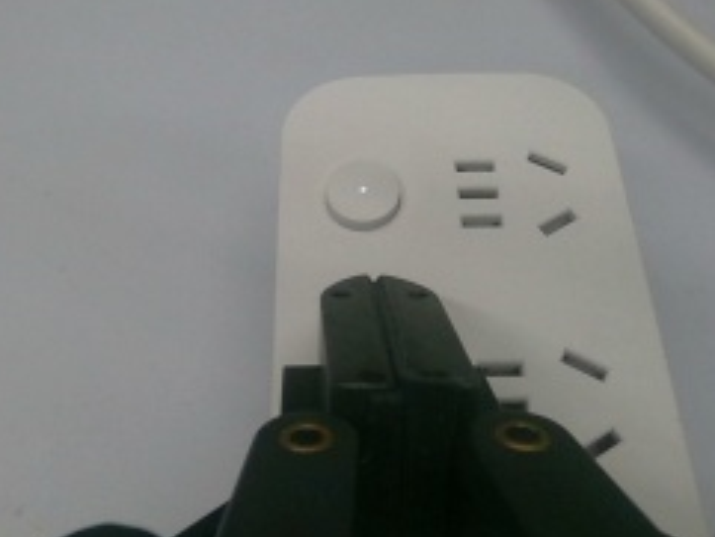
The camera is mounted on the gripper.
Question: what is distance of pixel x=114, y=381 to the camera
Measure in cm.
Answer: Approximately 13.9 centimeters

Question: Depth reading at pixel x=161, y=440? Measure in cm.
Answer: Approximately 13.4 centimeters

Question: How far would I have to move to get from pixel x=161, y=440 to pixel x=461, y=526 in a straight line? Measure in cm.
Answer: Approximately 8.1 centimeters

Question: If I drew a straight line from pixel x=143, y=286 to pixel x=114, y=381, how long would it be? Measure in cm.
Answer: Approximately 2.4 centimeters

